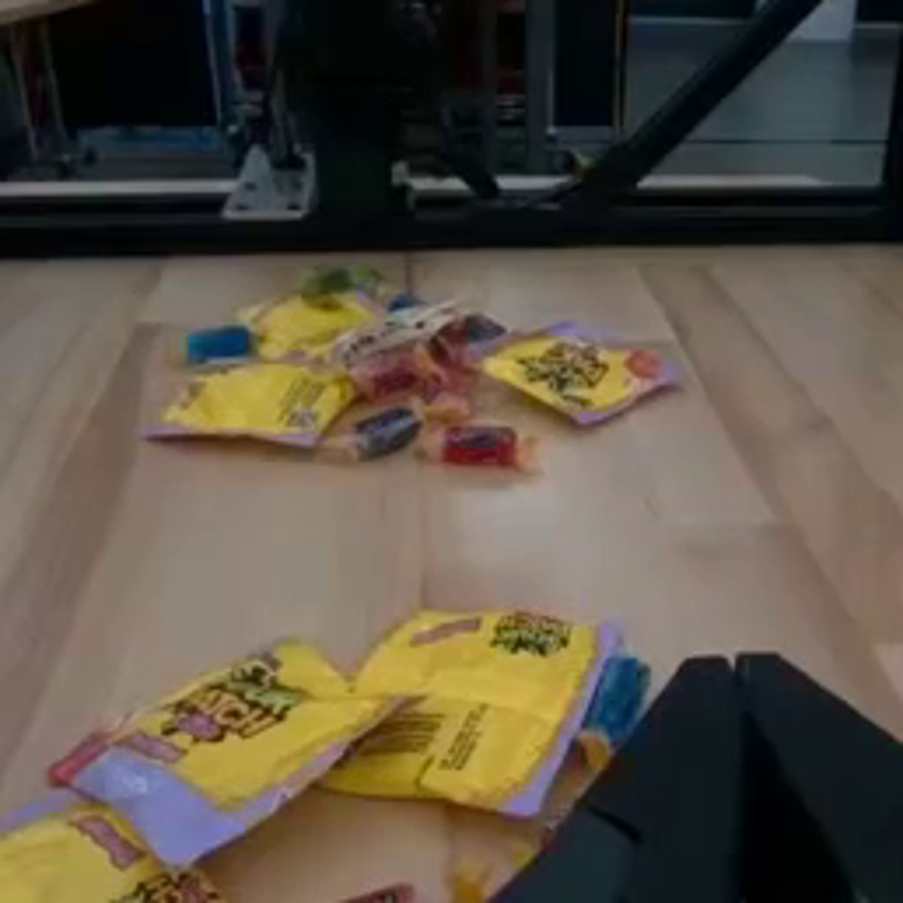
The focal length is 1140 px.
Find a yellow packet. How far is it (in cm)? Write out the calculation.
Location: (264, 400)
Endpoints: (179, 396), (343, 409)
Apparent size = √((343 − 179)² + (409 − 396)²) = 165 px
Actual size ≈ 7.3 cm
Distance from the camera = focal length × actual size / apparent size = 1140 × 7.3 / 165 = 50.4 cm
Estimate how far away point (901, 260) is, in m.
0.74
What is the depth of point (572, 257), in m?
0.71
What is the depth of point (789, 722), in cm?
8.8
